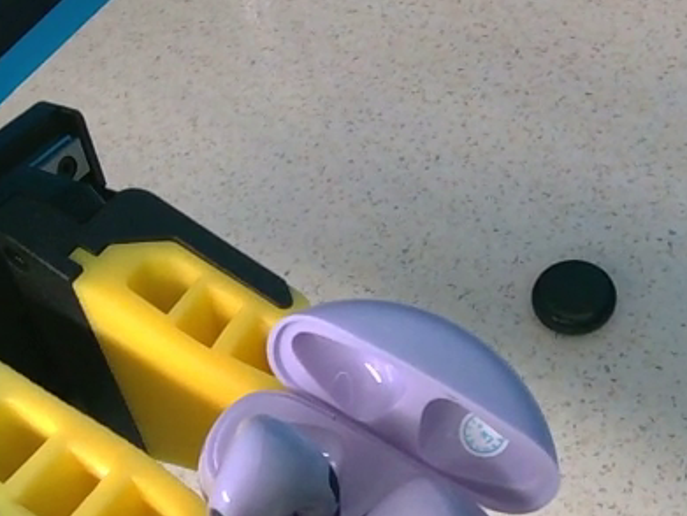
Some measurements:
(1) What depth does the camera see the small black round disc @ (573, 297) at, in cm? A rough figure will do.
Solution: 42 centimeters
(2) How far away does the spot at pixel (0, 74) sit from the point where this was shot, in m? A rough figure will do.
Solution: 0.73 meters
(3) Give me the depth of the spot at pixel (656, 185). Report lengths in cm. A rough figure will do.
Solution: 47 centimeters
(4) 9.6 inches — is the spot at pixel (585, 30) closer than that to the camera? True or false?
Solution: false
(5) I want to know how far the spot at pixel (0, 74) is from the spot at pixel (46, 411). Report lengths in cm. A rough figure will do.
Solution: 74 centimeters
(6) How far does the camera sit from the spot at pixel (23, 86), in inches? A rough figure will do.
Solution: 27 inches
